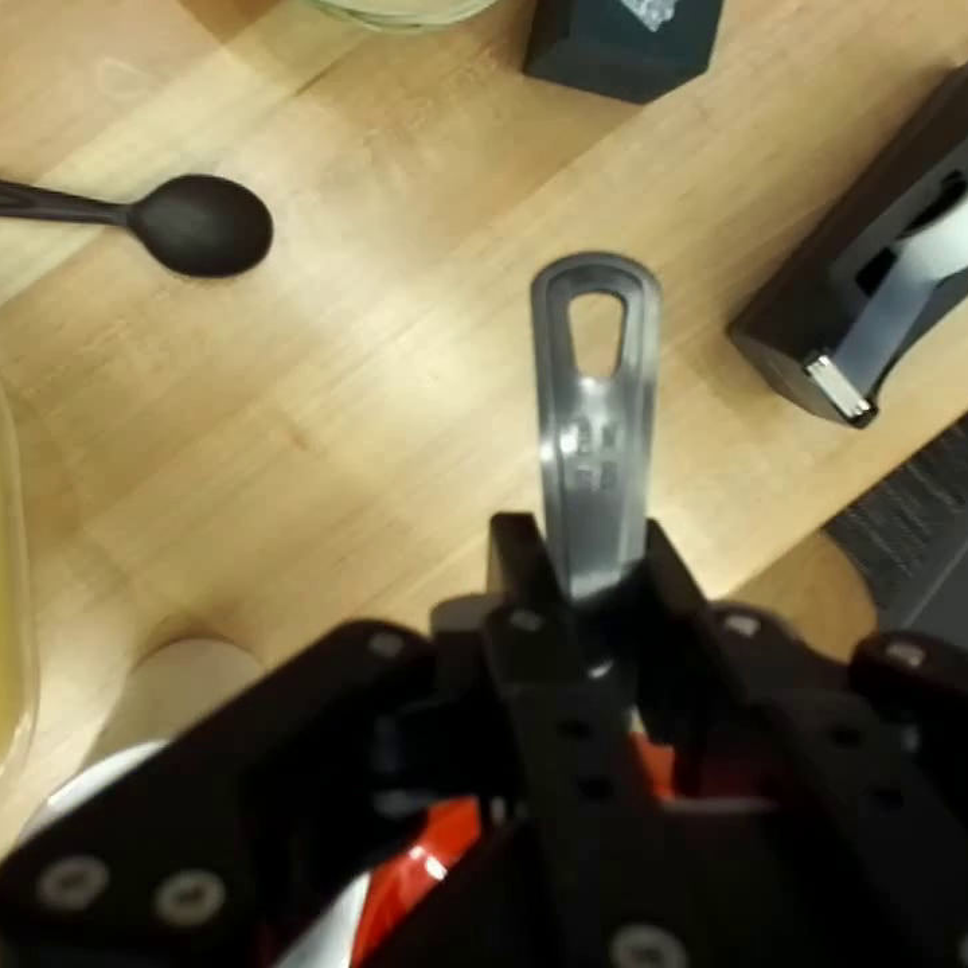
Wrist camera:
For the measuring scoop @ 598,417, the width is 17 mm.
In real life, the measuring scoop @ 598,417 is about 52 mm long.
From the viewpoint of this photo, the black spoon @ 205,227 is 332 mm away.
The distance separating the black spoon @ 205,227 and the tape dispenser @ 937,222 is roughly 252 mm.
